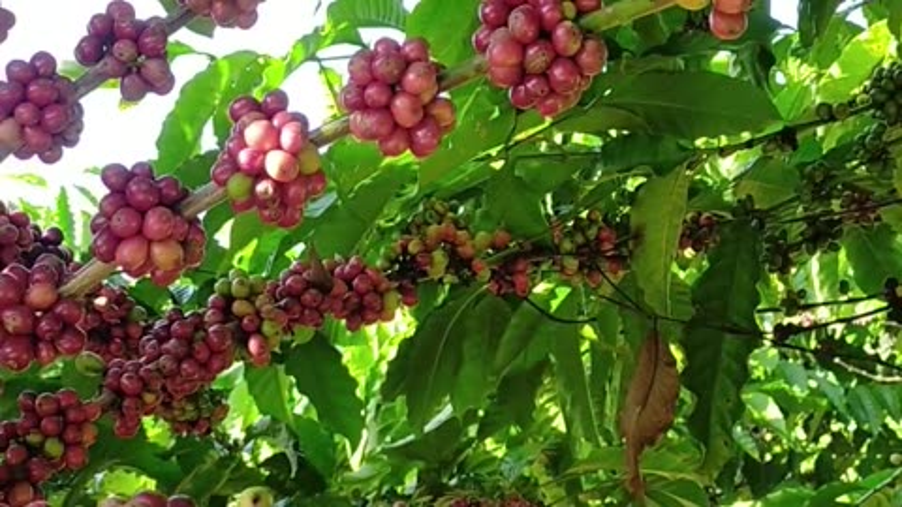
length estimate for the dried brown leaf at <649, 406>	0.11 m
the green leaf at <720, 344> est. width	0.05 m
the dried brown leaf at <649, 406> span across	0.03 m
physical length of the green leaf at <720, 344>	0.19 m
